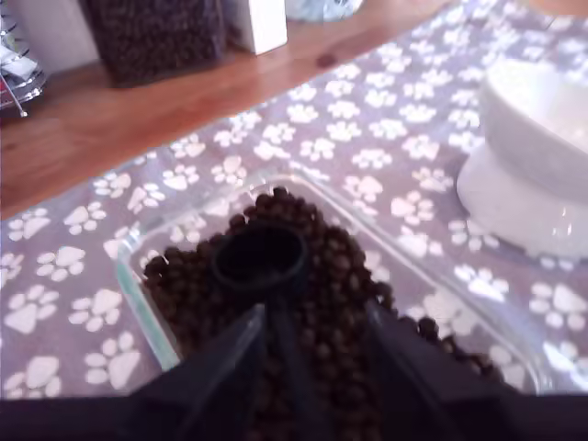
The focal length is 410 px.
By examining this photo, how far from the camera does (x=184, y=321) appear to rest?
0.198 metres

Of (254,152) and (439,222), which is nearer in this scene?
(439,222)

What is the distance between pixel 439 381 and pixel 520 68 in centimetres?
29.5

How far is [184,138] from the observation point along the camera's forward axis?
397 millimetres

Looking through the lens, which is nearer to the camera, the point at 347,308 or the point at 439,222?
the point at 347,308

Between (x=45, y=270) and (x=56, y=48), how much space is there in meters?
0.360

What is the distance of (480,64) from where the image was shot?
472mm

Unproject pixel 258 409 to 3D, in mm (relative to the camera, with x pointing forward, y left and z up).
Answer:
(174, 17, -77)

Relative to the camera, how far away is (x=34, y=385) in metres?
0.227

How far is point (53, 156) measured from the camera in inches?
15.46

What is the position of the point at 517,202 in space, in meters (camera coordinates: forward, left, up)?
(0.274, -0.143, 0.015)

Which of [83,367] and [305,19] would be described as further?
[305,19]

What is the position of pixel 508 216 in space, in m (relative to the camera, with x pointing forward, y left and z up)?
(0.281, -0.140, 0.006)

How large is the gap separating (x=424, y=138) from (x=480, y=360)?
0.806ft

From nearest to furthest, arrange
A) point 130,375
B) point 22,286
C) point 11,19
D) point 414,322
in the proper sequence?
1. point 414,322
2. point 130,375
3. point 22,286
4. point 11,19

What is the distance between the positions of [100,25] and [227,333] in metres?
0.446

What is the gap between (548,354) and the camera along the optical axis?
21.9 centimetres

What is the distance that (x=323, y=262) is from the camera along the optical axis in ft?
0.727

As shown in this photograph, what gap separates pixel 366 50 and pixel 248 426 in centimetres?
50.7

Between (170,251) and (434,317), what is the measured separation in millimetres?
155

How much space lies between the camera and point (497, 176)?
283 mm

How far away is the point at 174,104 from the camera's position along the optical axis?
0.455 m

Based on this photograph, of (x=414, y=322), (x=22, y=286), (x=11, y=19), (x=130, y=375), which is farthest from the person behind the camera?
(x=11, y=19)
